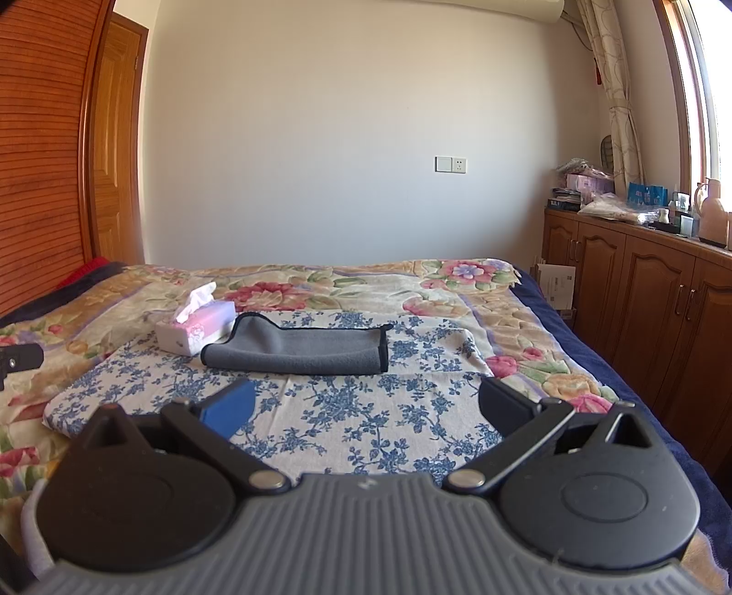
estimated depth of the curtain at column 613, row 92	107 cm
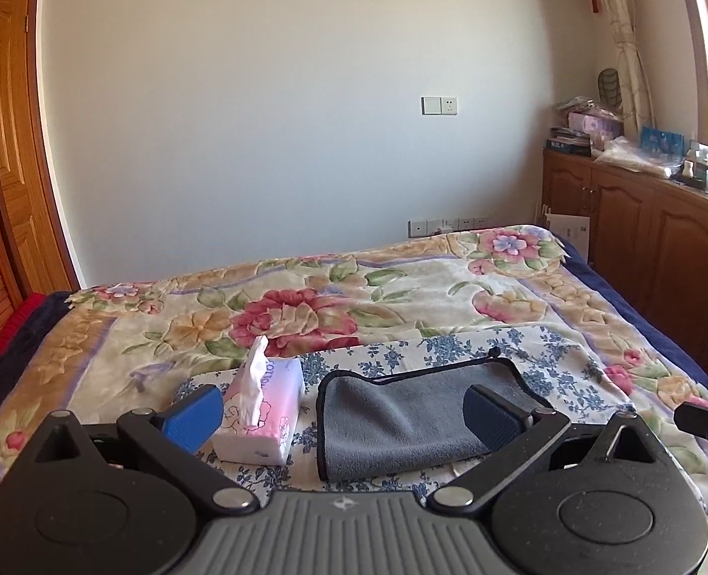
estimated depth of the point at column 92, row 234	149 cm
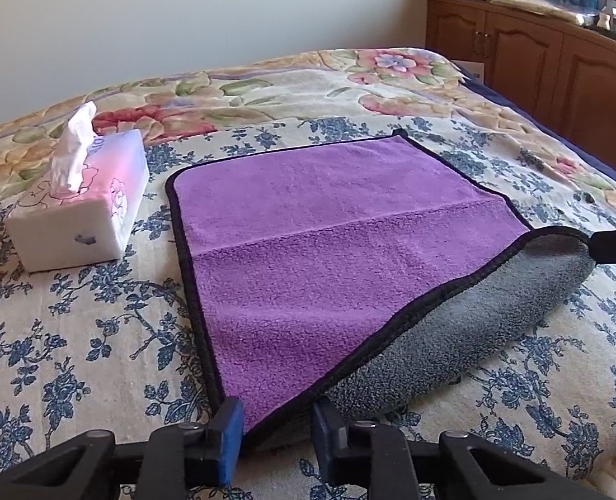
estimated depth of the purple towel at column 332, row 236	29 cm
